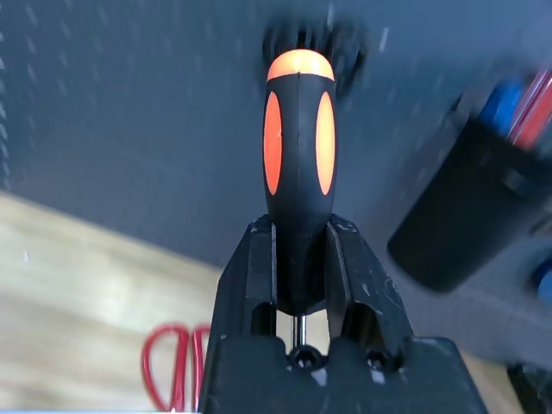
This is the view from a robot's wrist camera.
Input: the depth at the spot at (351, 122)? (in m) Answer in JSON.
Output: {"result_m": 0.285}
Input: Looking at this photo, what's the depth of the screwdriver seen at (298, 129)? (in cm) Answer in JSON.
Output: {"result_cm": 11.1}
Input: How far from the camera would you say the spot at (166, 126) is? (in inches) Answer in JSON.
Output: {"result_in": 11.7}
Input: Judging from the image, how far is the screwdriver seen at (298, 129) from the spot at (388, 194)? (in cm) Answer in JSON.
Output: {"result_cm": 24.8}
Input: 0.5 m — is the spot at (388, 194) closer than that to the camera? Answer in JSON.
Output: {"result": true}
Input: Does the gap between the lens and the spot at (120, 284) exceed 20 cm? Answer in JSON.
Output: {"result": true}
